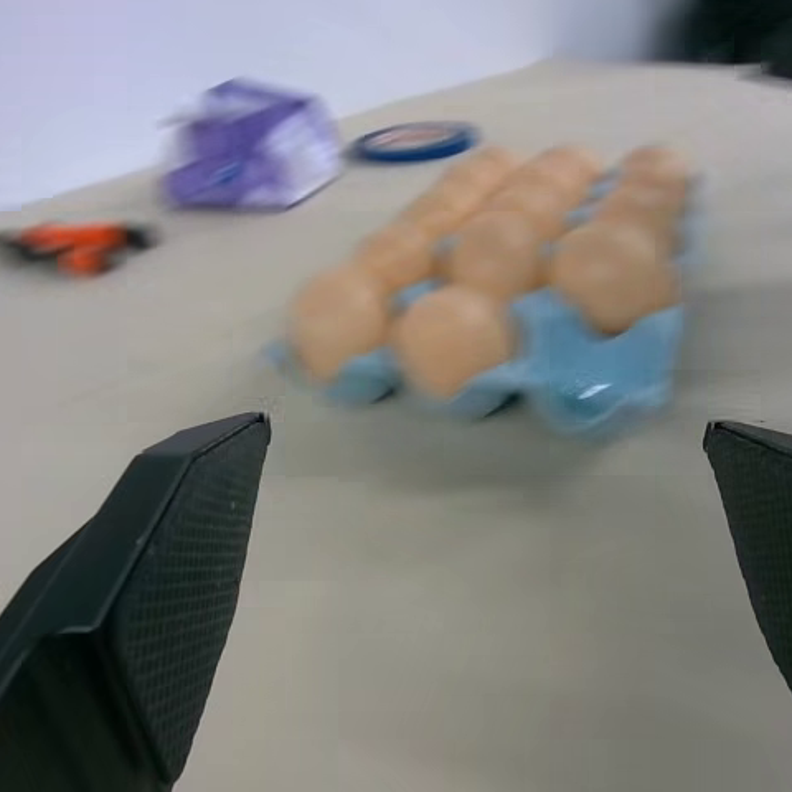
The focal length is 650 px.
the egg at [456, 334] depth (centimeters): 20.1
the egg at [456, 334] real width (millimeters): 37
